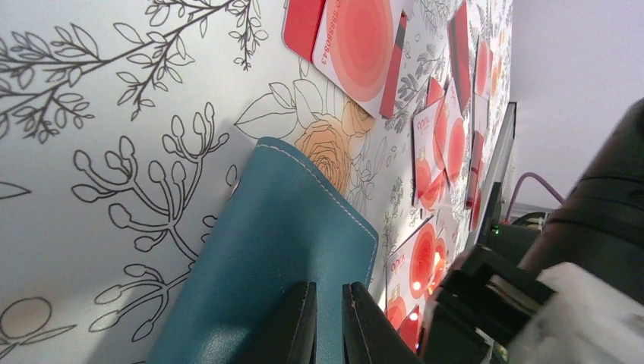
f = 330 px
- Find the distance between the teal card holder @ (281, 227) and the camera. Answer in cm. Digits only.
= 9
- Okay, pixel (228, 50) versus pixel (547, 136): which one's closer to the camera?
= pixel (228, 50)
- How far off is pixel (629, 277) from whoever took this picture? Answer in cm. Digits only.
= 12
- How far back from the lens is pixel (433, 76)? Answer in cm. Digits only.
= 21
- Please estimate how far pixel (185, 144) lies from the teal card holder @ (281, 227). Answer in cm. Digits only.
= 3
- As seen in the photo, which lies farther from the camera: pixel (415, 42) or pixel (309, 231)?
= pixel (415, 42)
